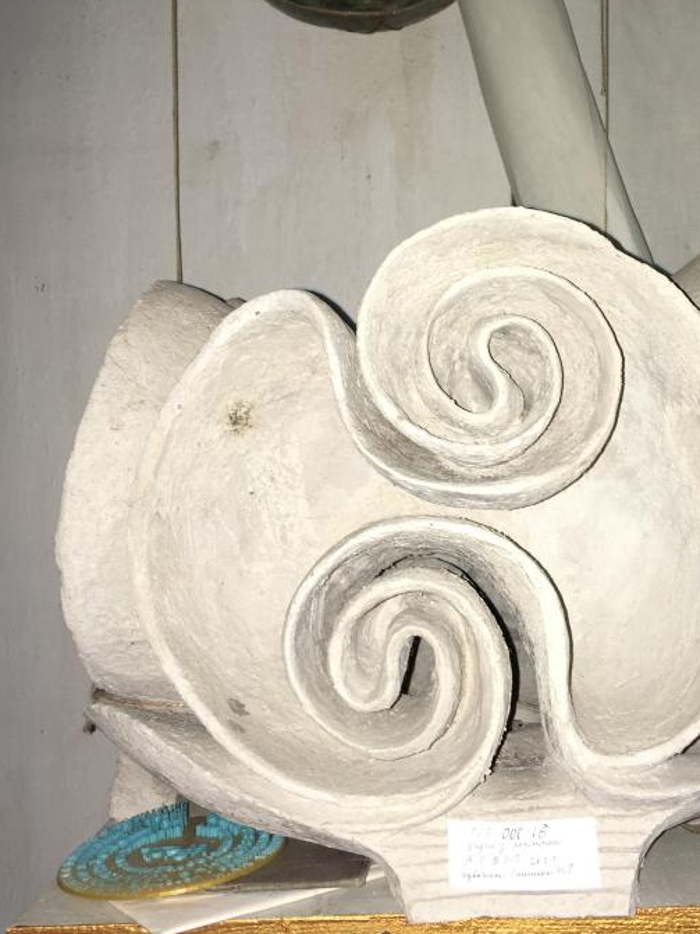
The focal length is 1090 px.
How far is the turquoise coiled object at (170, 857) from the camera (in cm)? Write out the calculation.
Edge pixels: (58, 871), (283, 837)
Actual size ~ 13.3 cm
Size in pixels = sqrt((283 - 58)**2 + (871 - 837)**2) = 228 px
Depth = focal length * actual size / size in pixels = 1090 * 13.3 / 228 = 63.6 cm
